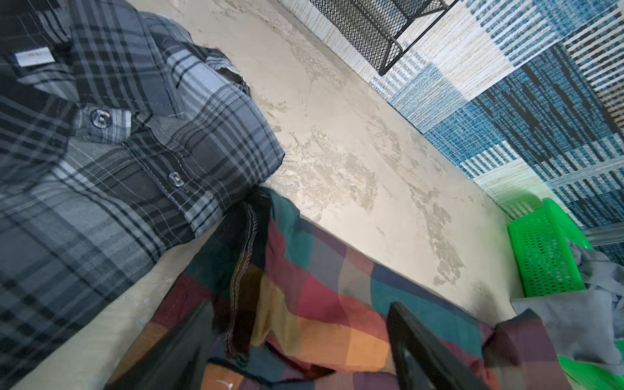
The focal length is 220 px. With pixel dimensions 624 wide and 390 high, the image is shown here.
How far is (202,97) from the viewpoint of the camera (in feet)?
0.622

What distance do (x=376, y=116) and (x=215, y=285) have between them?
0.418 meters

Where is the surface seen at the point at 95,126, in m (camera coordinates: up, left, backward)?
(0.042, 0.147, -0.158)

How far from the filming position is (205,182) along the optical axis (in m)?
0.182

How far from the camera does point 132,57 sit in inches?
6.63

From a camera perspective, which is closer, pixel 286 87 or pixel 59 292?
pixel 59 292

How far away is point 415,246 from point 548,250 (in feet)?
1.279

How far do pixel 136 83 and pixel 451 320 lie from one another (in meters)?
0.415

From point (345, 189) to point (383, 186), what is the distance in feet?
0.298

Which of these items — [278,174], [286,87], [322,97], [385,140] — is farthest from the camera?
[385,140]

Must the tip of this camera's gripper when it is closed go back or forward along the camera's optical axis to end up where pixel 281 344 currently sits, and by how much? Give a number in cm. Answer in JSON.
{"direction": "forward", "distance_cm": 4.6}

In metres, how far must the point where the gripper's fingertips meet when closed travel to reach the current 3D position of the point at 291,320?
0.079

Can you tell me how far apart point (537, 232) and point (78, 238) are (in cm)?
80.8

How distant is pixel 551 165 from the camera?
0.533 m

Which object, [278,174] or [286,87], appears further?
[286,87]

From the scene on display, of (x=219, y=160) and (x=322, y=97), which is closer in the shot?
(x=219, y=160)

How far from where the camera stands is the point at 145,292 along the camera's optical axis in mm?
166

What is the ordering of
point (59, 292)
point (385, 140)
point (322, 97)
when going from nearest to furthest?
1. point (59, 292)
2. point (322, 97)
3. point (385, 140)

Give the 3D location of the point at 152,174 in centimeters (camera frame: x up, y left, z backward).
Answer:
(1.0, 10.9, -16.2)

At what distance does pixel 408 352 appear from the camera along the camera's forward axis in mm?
83

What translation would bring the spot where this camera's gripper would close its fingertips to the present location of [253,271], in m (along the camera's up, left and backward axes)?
(-0.008, 0.035, -0.073)

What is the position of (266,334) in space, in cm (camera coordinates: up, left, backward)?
(-8.3, 2.0, -13.2)

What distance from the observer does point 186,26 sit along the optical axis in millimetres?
287

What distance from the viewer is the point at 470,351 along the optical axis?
0.900 ft

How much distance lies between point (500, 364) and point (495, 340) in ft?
0.118

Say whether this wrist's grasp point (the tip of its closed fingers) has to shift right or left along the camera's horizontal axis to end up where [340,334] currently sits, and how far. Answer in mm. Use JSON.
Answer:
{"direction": "right", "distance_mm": 35}

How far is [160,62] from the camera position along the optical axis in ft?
0.587
